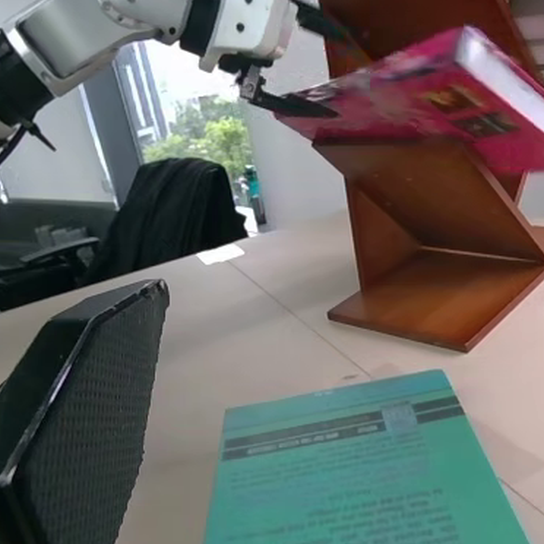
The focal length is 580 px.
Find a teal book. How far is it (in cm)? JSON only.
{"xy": [363, 484], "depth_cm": 33.2}
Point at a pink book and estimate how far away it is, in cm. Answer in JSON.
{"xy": [451, 84], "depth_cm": 35.7}
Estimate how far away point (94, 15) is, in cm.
41.0
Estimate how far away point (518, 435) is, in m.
0.379
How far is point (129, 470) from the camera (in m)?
0.081
